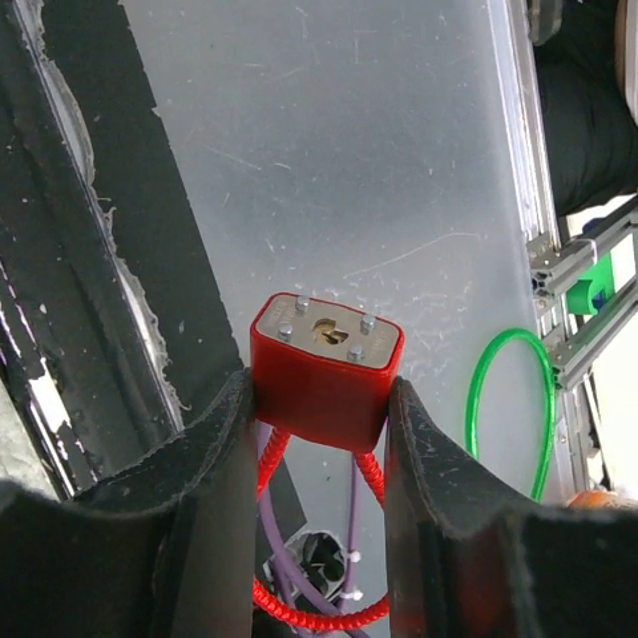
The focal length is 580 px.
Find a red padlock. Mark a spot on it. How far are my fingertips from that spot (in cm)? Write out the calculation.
Where the fingertips would meet: pixel (332, 390), depth ≈ 14.9 cm
Red padlock: pixel (327, 348), depth ≈ 12.4 cm
Forward = object depth − fingertip depth = 12.4 − 14.9 = -2.5 cm
Right of the fingertips ≈ 0.0 cm
Down from the fingertips ≈ -1.2 cm
Total distance = √(forward² + right² + down²) = √((-2.5)² + 0.0² + (-1.2)²) = 2.8 cm
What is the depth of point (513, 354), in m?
0.625
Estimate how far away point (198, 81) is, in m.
0.339
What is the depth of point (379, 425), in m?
0.132
